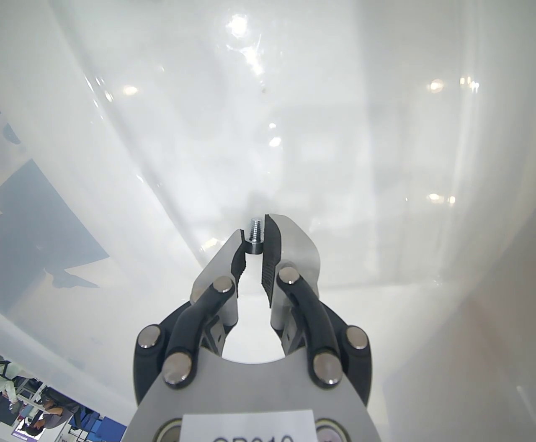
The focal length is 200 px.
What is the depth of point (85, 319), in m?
0.287
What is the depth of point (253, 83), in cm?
9.2
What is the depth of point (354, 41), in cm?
7.7
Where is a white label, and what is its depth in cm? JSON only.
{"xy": [246, 425], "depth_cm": 4.6}
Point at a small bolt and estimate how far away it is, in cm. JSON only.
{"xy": [253, 244], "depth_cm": 11.9}
